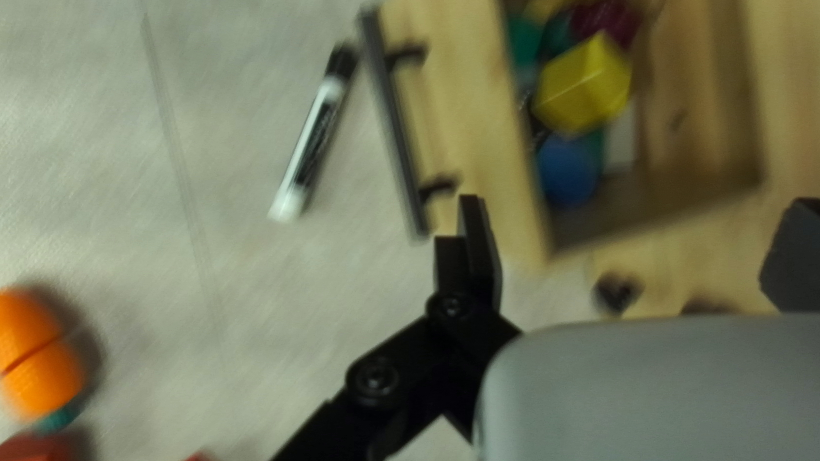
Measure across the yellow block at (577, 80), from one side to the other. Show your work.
Actual size ≈ 4.9 cm
Edges: (562, 54), (603, 123)
Size in pixels = √((603 − 562)² + (123 − 54)²) = 80 px
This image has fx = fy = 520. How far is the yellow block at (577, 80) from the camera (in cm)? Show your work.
Depth = focal length × actual size / size in pixels = 520 × 4.9 / 80 = 31.9 cm
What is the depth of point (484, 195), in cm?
25.9
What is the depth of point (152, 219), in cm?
31.3
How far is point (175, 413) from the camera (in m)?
0.33
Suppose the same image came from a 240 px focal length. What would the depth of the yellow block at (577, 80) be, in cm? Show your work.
Depth = focal length × actual size / size in pixels = 240 × 4.9 / 80 = 14.7 cm
